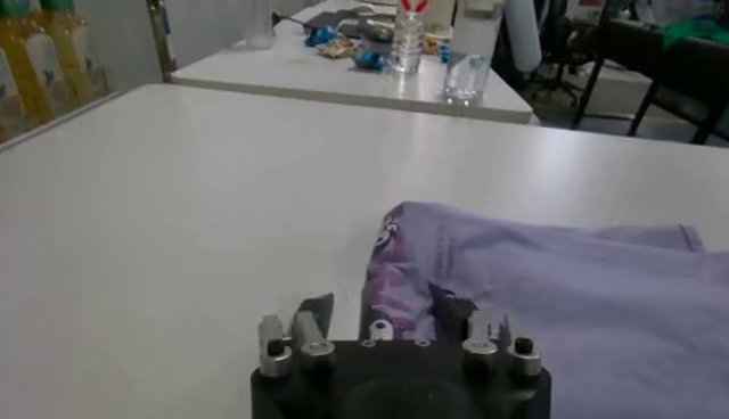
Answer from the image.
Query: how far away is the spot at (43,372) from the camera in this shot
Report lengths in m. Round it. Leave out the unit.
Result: 0.18
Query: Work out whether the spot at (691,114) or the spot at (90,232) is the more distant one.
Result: spot at (691,114)
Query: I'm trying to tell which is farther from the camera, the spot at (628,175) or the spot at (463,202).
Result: spot at (628,175)
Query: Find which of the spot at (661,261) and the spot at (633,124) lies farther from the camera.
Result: spot at (633,124)
